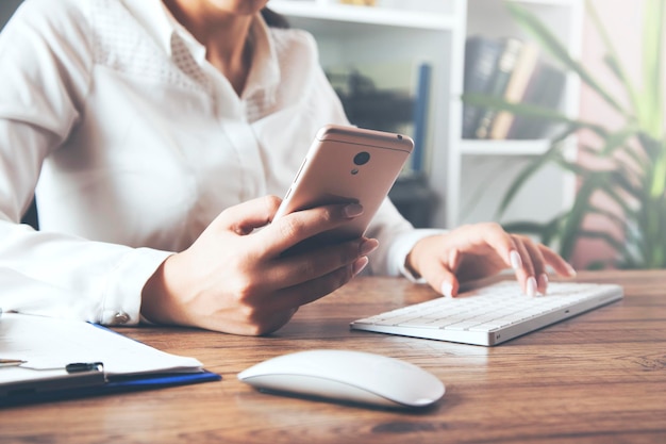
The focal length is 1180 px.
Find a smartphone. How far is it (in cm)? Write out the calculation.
Pixel: (347, 175)
Edge pixels: (275, 219), (403, 134)
Span in pixels = sqrt((403 - 275)^2 + (219 - 134)^2) = 154 px
Actual span ≈ 10.6 cm
Distance = focal length * actual span / span in pixels = 1180 * 10.6 / 154 = 81.2 cm
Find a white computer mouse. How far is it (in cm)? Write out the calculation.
Pixel: (347, 377)
Edge pixels: (240, 373), (443, 385)
Span in pixels = sqrt((443 - 240)^2 + (385 - 373)^2) = 203 px
Actual span ≈ 11.7 cm
Distance = focal length * actual span / span in pixels = 1180 * 11.7 / 203 = 68.0 cm
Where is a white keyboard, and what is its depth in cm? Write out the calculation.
Pixel: (490, 313)
Edge pixels: (352, 328), (622, 294)
Span in pixels = sqrt((622 - 352)^2 + (328 - 294)^2) = 272 px
Actual span ≈ 21.1 cm
Distance = focal length * actual span / span in pixels = 1180 * 21.1 / 272 = 91.5 cm
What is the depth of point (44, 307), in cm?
89.9
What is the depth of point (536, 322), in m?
0.895
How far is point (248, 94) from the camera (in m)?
1.208
